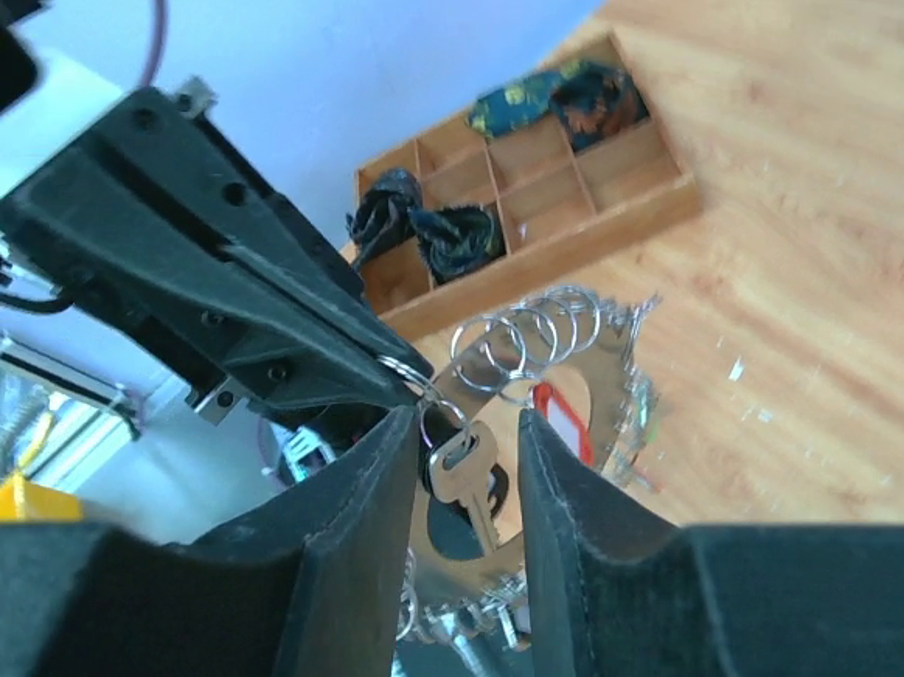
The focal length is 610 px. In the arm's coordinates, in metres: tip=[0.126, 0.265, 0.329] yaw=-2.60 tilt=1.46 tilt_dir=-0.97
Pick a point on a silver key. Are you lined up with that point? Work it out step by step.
Silver key: at (465, 483)
Spot straight below the gripper: (699, 619)
Error right in the picture: about -0.021 m
Error up in the picture: about 0.001 m
Picture right, in the arm's axes = (cos(yaw), sin(yaw)) = (cos(-2.60), sin(-2.60)) = (-0.857, -0.516)
Picture up, in the arm's axes = (-sin(yaw), cos(yaw)) = (0.516, -0.857)
Move = error right * picture right + error up * picture up = -0.021 * (-0.857, -0.516) + 0.001 * (0.516, -0.857) = (0.019, 0.010) m
Target = tip + move = (0.126, 0.265) + (0.019, 0.010) = (0.145, 0.275) m
Distance to move = sqrt(0.019^2 + 0.010^2) = 0.021 m
Lined up (within 0.02 m)? 0.021 >= 0.02, so no
